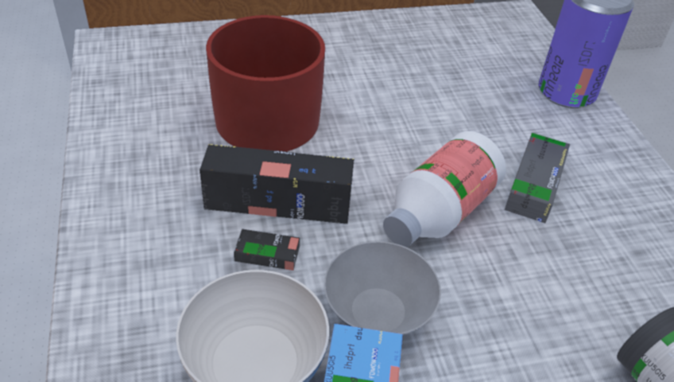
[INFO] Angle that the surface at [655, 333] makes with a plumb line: 55 degrees
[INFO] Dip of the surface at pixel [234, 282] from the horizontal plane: 80 degrees
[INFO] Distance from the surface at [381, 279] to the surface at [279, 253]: 9 cm
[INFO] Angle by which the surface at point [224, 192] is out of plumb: 0 degrees
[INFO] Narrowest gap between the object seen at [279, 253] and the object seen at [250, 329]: 4 cm
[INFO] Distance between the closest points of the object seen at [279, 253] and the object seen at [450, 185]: 7 cm
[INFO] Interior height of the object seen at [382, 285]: 3 cm
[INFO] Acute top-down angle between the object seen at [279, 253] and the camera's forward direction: 84 degrees
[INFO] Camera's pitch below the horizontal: 44 degrees
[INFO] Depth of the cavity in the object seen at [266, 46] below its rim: 8 cm
